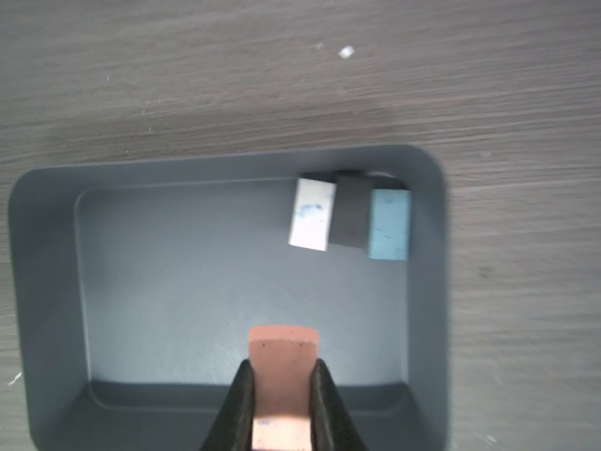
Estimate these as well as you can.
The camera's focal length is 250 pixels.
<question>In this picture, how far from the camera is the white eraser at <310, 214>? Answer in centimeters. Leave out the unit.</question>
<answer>17.3</answer>
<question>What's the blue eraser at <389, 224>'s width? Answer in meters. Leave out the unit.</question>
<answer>0.026</answer>
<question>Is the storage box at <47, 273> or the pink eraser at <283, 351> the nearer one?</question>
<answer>pink eraser</answer>
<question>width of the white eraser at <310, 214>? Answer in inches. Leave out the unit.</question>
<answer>1.0</answer>
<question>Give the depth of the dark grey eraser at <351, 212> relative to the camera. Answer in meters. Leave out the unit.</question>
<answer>0.171</answer>
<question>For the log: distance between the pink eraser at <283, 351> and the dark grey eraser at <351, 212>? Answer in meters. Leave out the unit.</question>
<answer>0.107</answer>
